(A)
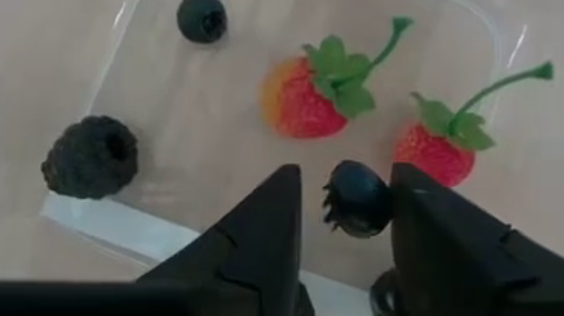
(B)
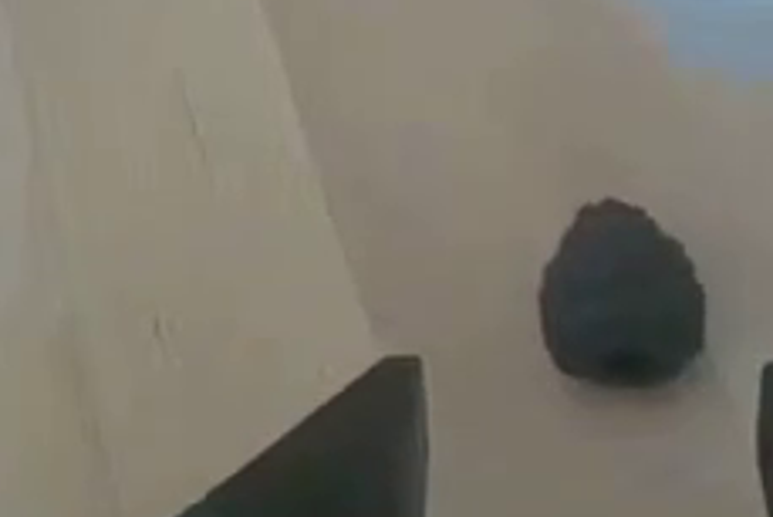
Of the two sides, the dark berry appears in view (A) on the left.
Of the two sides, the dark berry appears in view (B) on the right.
